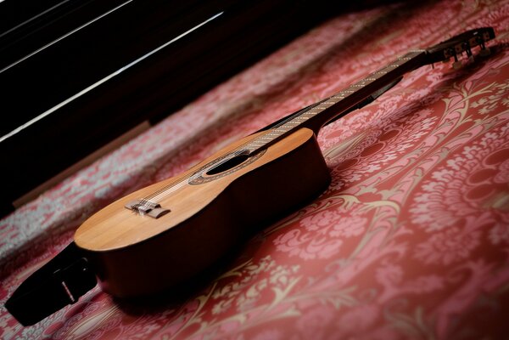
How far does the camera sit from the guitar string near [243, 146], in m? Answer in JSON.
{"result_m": 1.225}

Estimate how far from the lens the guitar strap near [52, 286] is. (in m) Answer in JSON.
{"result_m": 1.075}

